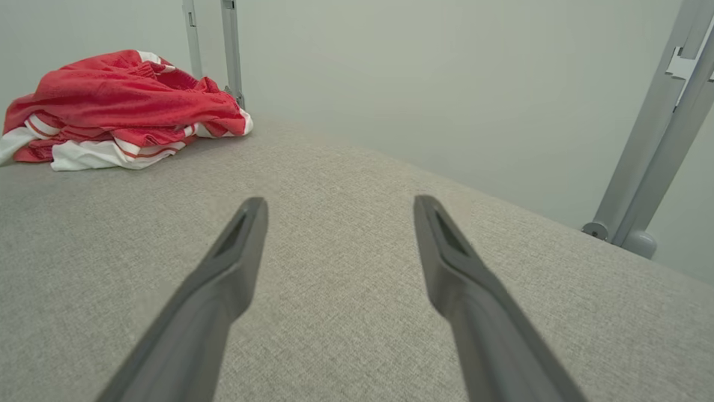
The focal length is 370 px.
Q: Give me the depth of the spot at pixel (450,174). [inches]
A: The depth of the spot at pixel (450,174) is 29.0 in.
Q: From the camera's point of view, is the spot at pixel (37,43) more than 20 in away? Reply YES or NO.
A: YES
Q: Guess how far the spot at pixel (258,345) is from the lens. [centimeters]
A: The estimated depth of the spot at pixel (258,345) from the camera is 20.0 cm.
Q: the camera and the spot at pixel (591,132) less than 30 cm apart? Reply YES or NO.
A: NO
